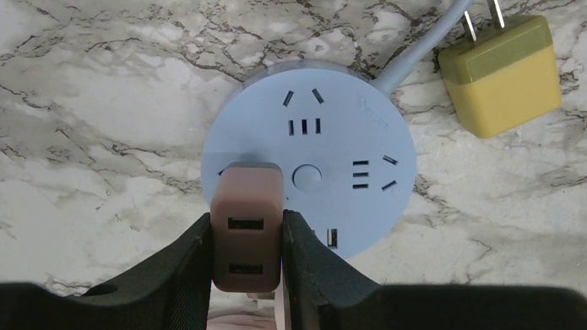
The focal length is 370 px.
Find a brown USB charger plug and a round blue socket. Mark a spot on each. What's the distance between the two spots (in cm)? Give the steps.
Brown USB charger plug: pixel (247, 202), depth: about 12.7 cm
Round blue socket: pixel (309, 121), depth: about 17.3 cm
Offset in the image plane: about 4.4 cm
Depth offset = 17.3 - 12.7 = 4.6 cm
Distance = sqrt(offset in the image plane^2 + depth offset^2) = sqrt(4.4^2 + 4.6^2) = 6.4 cm
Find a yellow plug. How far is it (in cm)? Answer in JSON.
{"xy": [498, 67], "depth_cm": 16.2}
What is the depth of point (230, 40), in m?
0.188
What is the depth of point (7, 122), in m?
0.210
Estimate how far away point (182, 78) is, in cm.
19.6
